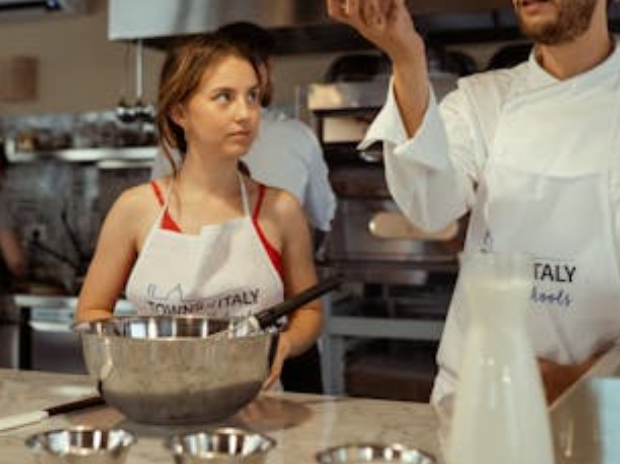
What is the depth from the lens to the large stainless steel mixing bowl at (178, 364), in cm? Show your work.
Edge pixels: (85, 367), (270, 367)
Physical span across the view ≈ 23.0 cm
Span in the image = 270 - 85 = 185 px
Focal length ≈ 900 px
Depth = focal length × physical span / span in the image = 900 × 23.0 / 185 = 111.9 cm
